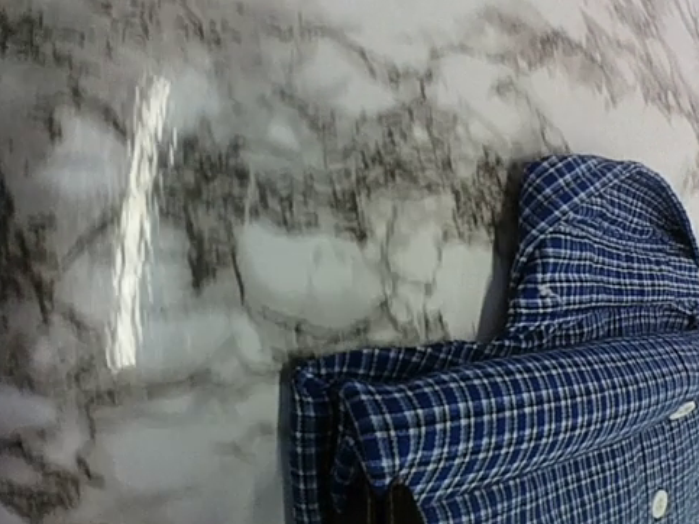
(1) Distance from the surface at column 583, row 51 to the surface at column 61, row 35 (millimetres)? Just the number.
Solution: 195
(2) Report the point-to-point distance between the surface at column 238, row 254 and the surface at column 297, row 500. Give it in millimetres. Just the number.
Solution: 60
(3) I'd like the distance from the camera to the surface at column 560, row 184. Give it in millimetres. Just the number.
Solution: 152
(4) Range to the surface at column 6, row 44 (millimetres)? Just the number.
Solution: 71
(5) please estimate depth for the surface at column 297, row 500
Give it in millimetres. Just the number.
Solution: 109
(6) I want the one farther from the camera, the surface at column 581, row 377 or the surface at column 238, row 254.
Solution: surface at column 581, row 377
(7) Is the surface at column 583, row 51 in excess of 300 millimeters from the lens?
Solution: no
